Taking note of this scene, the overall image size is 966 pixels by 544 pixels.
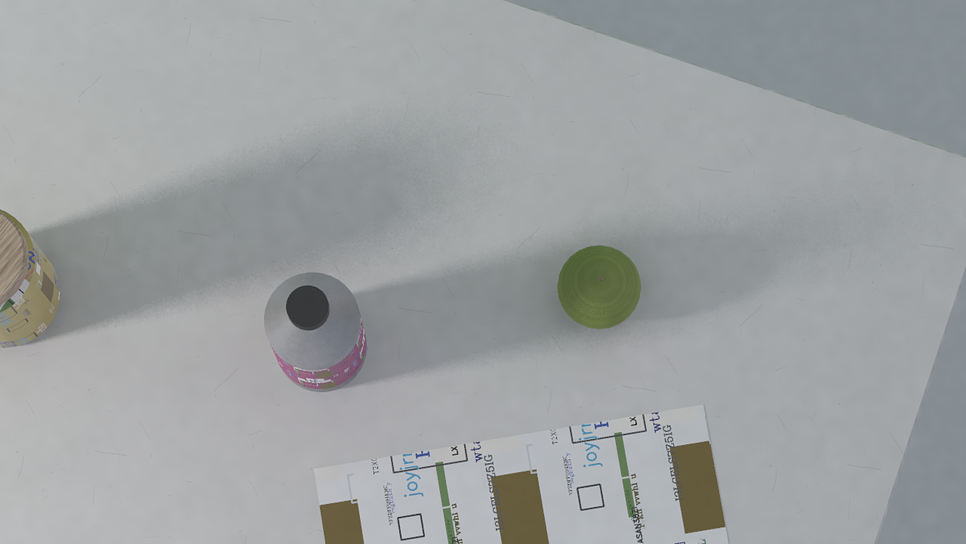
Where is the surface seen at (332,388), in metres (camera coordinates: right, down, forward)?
(-0.113, 0.088, 2.281)

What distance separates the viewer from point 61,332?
7.544 ft

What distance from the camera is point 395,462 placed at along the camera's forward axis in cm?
227.8

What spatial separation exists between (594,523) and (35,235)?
18.85 inches

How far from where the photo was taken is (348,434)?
89.87 inches

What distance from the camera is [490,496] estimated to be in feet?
7.456

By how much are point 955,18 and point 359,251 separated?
35.69 inches

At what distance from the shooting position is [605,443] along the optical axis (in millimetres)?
2280

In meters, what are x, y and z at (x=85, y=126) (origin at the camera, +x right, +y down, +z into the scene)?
(-0.305, -0.112, 2.330)

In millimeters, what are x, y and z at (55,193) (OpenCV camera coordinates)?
(-327, -60, 2320)

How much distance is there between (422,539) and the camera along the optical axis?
89.23 inches

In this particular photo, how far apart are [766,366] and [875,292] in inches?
3.99

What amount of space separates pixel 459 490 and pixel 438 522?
0.094 feet

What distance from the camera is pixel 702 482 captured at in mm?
2273

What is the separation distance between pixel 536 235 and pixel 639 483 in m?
0.205

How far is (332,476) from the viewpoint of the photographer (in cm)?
227.6

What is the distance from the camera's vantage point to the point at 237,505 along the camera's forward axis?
2.273 metres

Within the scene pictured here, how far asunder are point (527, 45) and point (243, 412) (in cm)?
35.7
